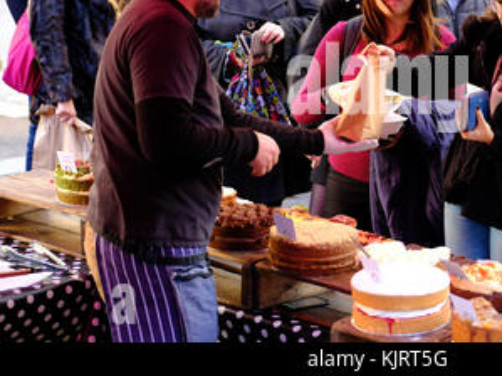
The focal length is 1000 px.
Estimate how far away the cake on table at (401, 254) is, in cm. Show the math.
Endpoints: (364, 251), (450, 253)
True span ≈ 25.1 cm
Span in pixels = √((450 - 364)² + (253 - 251)²) = 86 px
Depth = focal length × true span / span in pixels = 1000 × 25.1 / 86 = 291.9 cm
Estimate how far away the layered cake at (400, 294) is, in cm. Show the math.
Endpoints: (352, 298), (449, 298)
True span ≈ 24.8 cm
Span in pixels = 449 - 352 = 97 px
Depth = focal length × true span / span in pixels = 1000 × 24.8 / 97 = 255.7 cm
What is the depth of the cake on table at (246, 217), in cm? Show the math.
Endpoints: (234, 192), (219, 248)
True span ≈ 19.1 cm
Span in pixels = √((234 - 219)² + (248 - 192)²) = 58 px
Depth = focal length × true span / span in pixels = 1000 × 19.1 / 58 = 329.3 cm
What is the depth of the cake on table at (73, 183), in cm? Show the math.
Endpoints: (77, 160), (77, 205)
True span ≈ 17.3 cm
Span in pixels = 205 - 160 = 45 px
Depth = focal length × true span / span in pixels = 1000 × 17.3 / 45 = 384.4 cm
